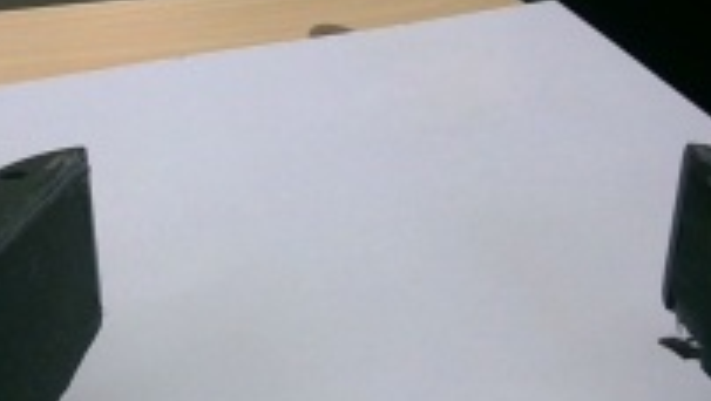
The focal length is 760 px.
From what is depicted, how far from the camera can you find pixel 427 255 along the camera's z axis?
417mm

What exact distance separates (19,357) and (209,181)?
332mm

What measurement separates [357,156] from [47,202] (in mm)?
380

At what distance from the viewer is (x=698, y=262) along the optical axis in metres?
0.10

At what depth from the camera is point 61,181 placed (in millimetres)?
83

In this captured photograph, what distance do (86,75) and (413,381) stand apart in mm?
250

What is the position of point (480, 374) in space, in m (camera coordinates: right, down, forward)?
(0.058, 0.081, 0.370)

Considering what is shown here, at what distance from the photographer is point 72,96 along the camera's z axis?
415 mm

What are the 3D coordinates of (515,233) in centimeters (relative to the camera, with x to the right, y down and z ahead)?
(9.3, 1.9, 45.5)

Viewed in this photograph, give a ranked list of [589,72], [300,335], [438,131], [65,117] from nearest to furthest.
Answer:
1. [300,335]
2. [65,117]
3. [438,131]
4. [589,72]

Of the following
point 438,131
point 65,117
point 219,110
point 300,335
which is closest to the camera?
point 300,335

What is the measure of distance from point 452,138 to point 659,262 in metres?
0.15

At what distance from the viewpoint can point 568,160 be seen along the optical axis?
530mm

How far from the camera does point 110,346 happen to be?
31.6cm

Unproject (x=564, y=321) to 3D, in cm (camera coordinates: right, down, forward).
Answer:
(11.0, 6.3, 41.6)

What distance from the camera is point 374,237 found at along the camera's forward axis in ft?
1.35

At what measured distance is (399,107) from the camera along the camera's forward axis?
0.51 meters

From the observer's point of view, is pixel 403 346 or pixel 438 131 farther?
pixel 438 131

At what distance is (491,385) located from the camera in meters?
0.37

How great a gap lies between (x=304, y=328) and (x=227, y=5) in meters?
0.31

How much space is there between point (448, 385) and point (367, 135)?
0.572 ft

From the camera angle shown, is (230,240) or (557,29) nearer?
(230,240)

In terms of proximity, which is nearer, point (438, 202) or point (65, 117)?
point (65, 117)
